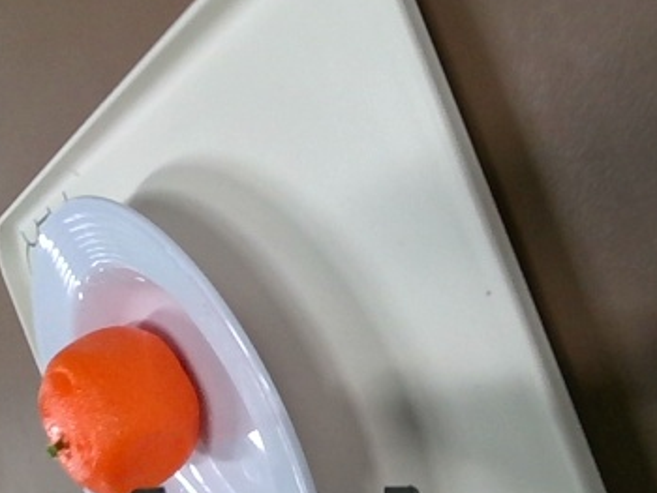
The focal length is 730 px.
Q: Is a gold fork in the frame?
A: No
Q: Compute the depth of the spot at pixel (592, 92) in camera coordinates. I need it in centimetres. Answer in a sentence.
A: From the viewpoint of this photo, the spot at pixel (592, 92) is 16.3 cm away.
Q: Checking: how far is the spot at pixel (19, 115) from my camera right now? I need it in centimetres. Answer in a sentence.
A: The distance between the lens and the spot at pixel (19, 115) is 41.6 cm.
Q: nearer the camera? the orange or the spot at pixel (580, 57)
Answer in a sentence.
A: Between the orange and the spot at pixel (580, 57), the one closer to the camera is the spot at pixel (580, 57).
